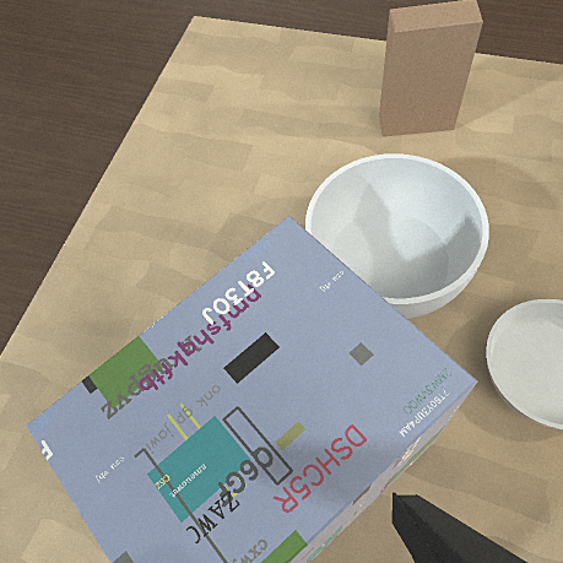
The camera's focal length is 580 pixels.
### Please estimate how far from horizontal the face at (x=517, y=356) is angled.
0 degrees.

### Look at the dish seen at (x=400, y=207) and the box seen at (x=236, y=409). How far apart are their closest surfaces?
0.011 m.

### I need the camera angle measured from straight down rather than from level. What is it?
27 degrees.

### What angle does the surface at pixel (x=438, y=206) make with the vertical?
20 degrees.

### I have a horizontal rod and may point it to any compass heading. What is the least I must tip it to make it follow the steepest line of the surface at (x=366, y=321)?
0 degrees.

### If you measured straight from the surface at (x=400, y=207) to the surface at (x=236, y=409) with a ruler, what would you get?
0.185 m.

